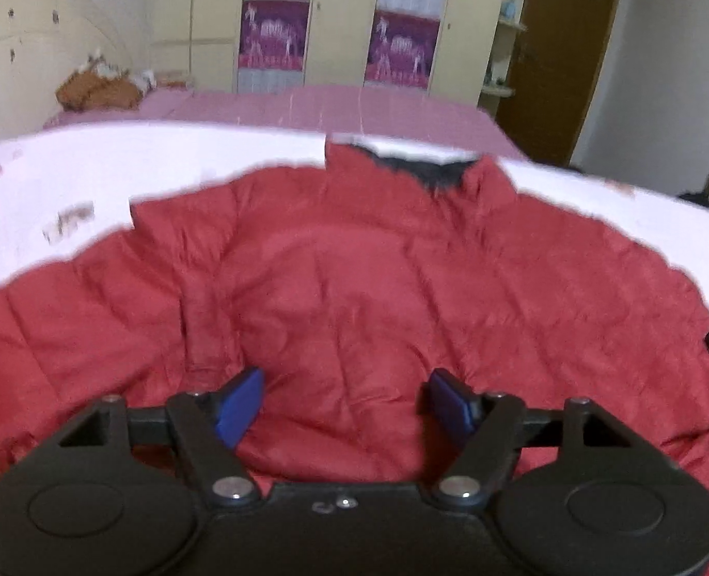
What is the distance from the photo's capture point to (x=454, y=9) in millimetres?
1589

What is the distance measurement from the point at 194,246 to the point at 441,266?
132 mm

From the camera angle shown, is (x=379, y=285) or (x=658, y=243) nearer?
(x=379, y=285)

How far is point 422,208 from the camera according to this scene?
26.5 centimetres

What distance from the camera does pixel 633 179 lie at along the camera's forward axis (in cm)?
201.4

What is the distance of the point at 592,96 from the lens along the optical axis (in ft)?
7.296

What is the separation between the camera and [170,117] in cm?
119.7

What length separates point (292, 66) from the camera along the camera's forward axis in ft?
5.870

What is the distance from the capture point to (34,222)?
21.2cm

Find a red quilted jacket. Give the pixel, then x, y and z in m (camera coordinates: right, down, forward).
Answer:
[357, 287], at (0.001, 0.000, 0.184)

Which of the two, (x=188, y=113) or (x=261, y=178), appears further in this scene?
(x=188, y=113)

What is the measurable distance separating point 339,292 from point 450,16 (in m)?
2.089

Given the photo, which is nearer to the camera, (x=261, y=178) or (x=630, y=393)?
(x=630, y=393)

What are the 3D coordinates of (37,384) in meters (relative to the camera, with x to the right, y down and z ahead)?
(-0.122, 0.038, 0.108)

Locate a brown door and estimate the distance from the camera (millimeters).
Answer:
(564,49), 1998 millimeters

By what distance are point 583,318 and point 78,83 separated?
162.7cm

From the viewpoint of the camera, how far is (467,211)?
0.877ft

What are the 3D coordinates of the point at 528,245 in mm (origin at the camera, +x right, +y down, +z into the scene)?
(122, -30, 252)

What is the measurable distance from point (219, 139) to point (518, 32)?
8.224ft
